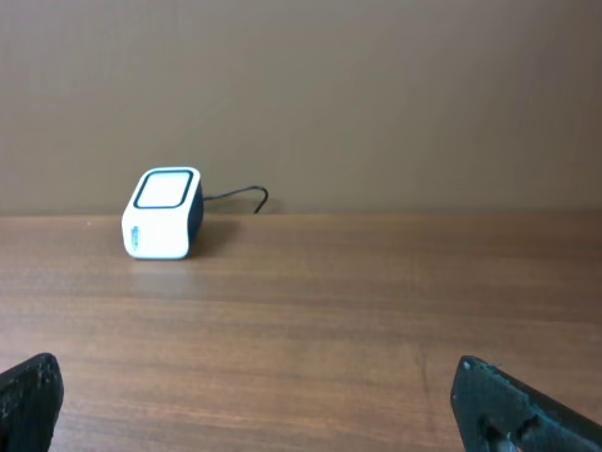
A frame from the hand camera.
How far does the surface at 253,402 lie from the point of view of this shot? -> 31.3 cm
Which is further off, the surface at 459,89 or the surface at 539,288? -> the surface at 459,89
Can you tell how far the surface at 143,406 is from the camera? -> 30.8 cm
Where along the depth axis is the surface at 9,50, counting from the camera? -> 56.5 cm
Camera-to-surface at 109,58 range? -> 56.6 cm
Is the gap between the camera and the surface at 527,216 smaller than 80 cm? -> yes
